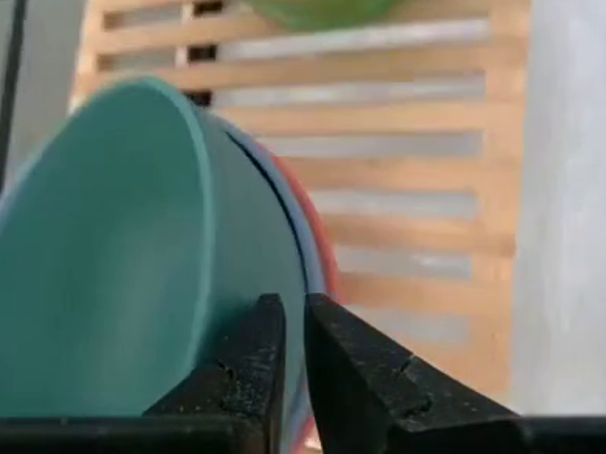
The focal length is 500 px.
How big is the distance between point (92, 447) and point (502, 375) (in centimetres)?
21.2

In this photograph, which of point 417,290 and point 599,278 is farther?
point 599,278

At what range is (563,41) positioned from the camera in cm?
39.3

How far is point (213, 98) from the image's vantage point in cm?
28.8

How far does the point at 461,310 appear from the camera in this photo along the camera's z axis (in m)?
0.226

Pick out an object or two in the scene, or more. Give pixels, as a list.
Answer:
- dark green bowl (109, 257)

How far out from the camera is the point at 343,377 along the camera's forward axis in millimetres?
76

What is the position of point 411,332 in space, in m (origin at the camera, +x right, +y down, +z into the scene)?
(0.048, 0.047, 0.232)

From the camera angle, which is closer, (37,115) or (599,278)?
(599,278)

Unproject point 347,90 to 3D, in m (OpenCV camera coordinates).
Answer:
(0.022, -0.070, 0.261)

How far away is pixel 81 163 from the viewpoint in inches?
6.13

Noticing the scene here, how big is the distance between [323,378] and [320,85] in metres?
0.206

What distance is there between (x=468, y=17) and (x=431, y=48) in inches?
0.83

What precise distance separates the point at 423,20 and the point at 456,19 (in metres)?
0.015

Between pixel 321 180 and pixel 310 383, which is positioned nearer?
pixel 310 383

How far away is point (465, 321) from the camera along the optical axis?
226mm

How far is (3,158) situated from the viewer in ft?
4.663

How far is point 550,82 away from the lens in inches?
15.32
